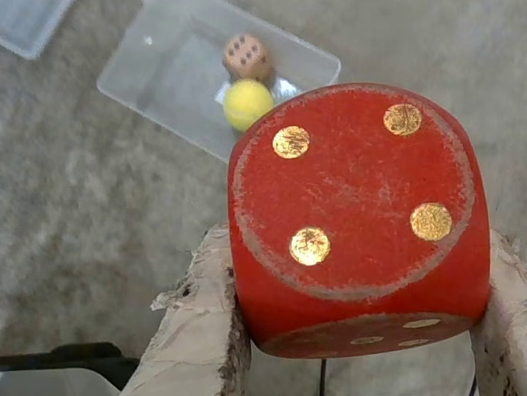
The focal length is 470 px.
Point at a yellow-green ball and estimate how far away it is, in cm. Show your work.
Location: (248, 102)
Endpoints: (226, 118), (264, 85)
Size in the image = sqrt((264 - 226)^2 + (118 - 85)^2) = 50 px
True size: about 6.4 cm
Distance = focal length * true size / size in the image = 470 * 6.4 / 50 = 60.2 cm
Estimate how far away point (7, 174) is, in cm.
66.9
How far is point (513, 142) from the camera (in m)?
0.614
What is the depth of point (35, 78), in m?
0.678
